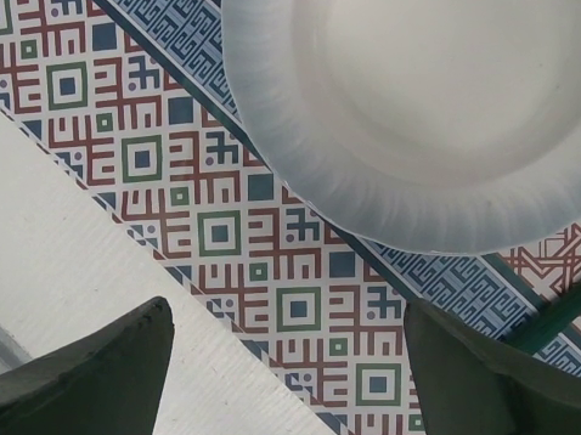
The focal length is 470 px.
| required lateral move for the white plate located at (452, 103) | right |
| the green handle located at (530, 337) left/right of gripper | right |
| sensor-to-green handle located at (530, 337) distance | 9.7 inches |
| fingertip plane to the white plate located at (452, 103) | 5.0 inches |
